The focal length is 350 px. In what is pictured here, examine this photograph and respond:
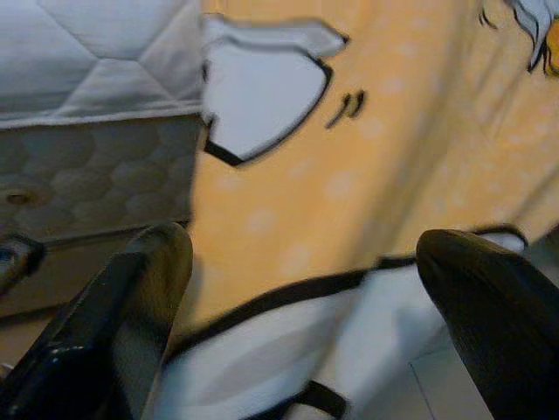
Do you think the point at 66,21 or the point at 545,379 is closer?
the point at 545,379

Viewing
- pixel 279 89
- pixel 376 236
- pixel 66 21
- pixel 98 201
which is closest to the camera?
pixel 376 236

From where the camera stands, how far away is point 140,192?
433 mm

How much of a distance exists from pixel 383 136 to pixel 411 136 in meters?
0.015

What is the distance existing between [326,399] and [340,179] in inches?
2.94

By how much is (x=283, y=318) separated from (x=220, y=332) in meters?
0.019

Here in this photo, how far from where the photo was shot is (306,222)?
12.3cm

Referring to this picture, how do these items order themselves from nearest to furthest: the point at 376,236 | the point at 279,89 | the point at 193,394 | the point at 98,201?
the point at 193,394 < the point at 376,236 < the point at 279,89 < the point at 98,201

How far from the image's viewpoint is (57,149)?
0.346m

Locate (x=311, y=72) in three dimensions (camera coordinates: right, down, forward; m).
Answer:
(0.017, -0.070, 0.183)

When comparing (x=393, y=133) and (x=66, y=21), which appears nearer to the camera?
(x=393, y=133)

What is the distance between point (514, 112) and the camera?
0.246 m

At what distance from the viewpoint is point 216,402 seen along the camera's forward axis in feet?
0.327

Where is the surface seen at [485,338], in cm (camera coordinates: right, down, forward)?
(4.4, 2.8, 7.6)

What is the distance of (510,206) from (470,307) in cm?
14.0

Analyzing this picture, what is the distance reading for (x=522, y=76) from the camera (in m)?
0.263

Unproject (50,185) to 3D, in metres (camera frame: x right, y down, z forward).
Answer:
(-0.252, -0.025, 0.389)

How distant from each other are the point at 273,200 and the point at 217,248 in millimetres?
27

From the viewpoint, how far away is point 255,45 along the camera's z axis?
202mm

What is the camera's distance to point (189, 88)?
331 millimetres

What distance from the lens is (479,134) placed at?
8.58 inches

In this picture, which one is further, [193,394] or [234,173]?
[234,173]

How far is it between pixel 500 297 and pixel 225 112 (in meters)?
0.135
